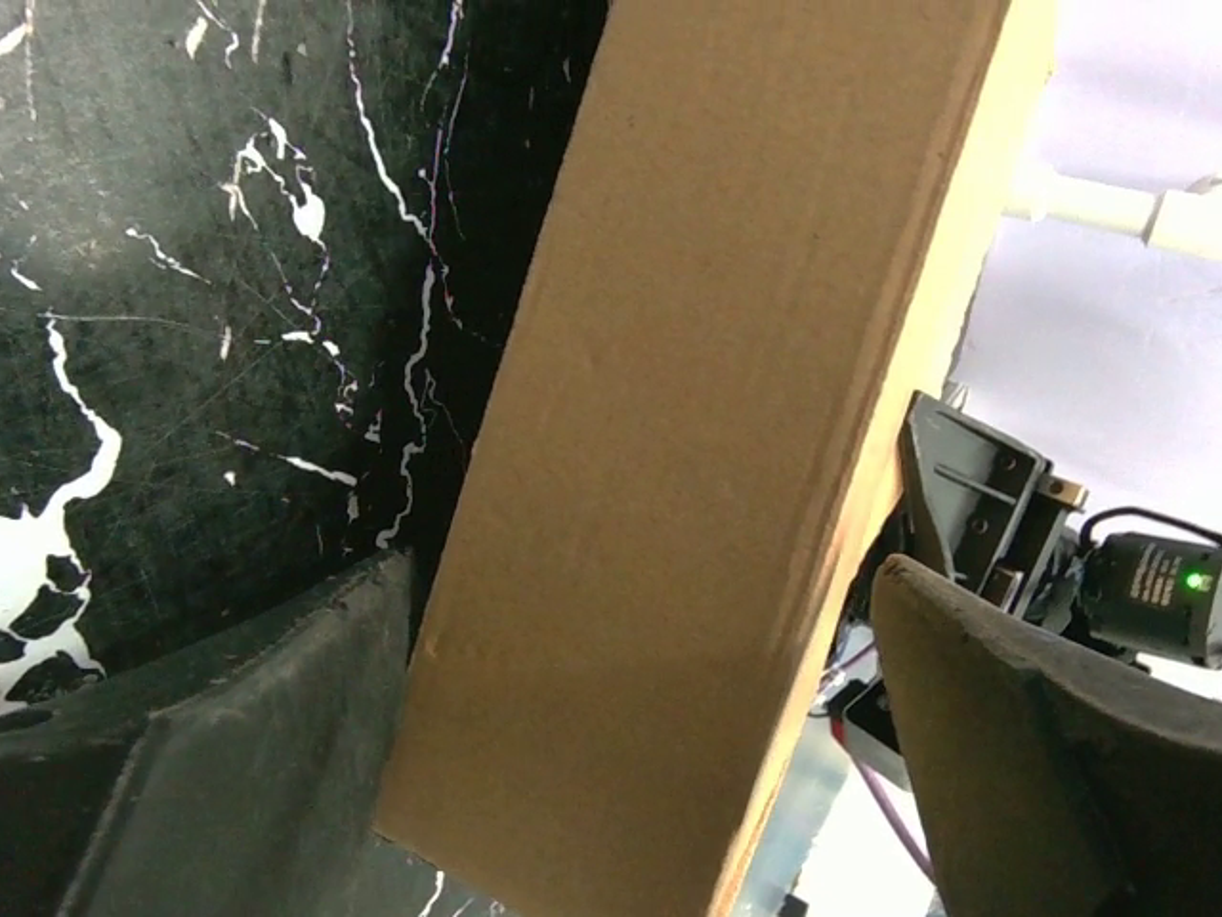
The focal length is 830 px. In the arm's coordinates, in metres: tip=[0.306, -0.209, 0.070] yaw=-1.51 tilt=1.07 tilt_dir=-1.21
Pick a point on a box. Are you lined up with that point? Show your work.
Box: pixel (793, 153)
Where the gripper would land if lowered straight down: (423, 477)
Offset right in the picture ≈ 0.020 m
Offset up in the picture ≈ 0.069 m
Picture right, in the arm's axes = (cos(yaw), sin(yaw)) = (cos(-1.51), sin(-1.51)) = (0.061, -0.998)
Picture up, in the arm's axes = (-sin(yaw), cos(yaw)) = (0.998, 0.061)
Move = offset right * picture right + offset up * picture up = 0.020 * (0.061, -0.998) + 0.069 * (0.998, 0.061) = (0.070, -0.016) m
Target = tip + move = (0.306, -0.209) + (0.070, -0.016) = (0.376, -0.225) m
Distance to move = sqrt(0.070^2 + (-0.016)^2) = 0.072 m
Lined up (within 0.02 m)? 0.072 >= 0.02, so no
